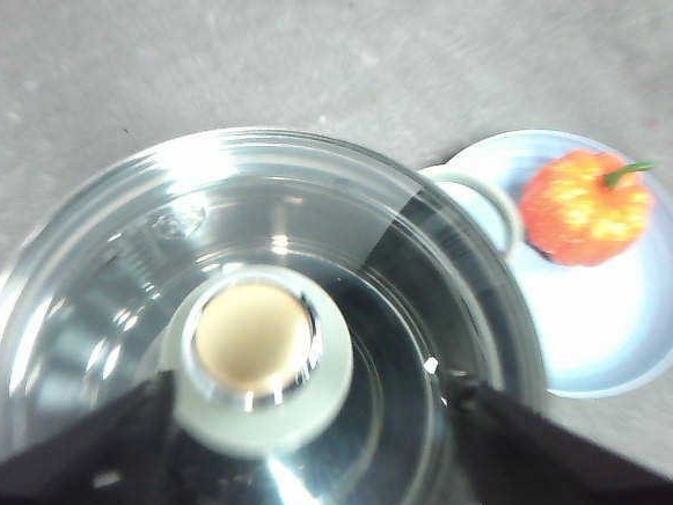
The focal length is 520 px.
approach-axis distance from fingertips to the knob	45 mm
the knob L/R of the gripper	left
